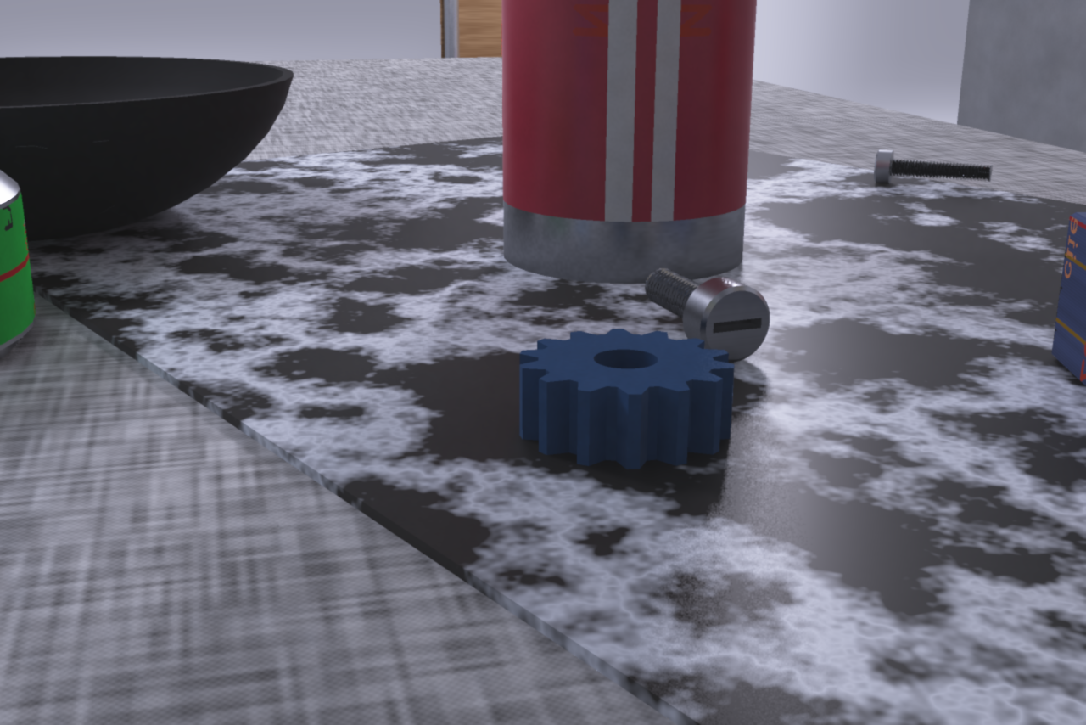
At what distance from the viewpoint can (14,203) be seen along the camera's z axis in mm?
246

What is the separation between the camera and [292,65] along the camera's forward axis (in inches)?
36.11

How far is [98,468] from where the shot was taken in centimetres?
19.6

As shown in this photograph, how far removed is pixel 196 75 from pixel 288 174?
46 millimetres

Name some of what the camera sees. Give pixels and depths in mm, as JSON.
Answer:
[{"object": "bolt", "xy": [925, 169], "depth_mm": 428}]

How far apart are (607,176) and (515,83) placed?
0.033 meters

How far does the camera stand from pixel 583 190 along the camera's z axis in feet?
0.970

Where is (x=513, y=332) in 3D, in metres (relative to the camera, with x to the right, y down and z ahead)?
(-0.006, -0.006, 0.262)

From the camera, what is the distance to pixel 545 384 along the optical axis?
194 millimetres

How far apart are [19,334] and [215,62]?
0.654ft

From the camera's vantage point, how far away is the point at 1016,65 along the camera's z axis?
1.051 metres

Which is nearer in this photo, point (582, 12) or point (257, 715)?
point (257, 715)

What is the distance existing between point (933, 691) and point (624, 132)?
180 millimetres

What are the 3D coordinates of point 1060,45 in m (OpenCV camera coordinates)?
(0.409, -0.250, 0.994)

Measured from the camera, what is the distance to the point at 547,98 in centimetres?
29.4

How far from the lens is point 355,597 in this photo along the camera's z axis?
6.18 inches

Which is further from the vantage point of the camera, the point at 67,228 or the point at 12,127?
the point at 67,228

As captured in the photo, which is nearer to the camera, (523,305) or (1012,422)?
(1012,422)
